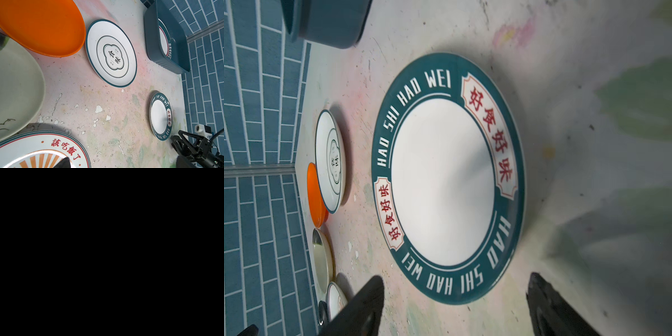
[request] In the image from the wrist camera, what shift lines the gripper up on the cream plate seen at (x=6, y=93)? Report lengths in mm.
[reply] 177 mm to the left, 21 mm up
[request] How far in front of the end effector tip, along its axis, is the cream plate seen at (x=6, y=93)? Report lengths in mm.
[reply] 92 mm
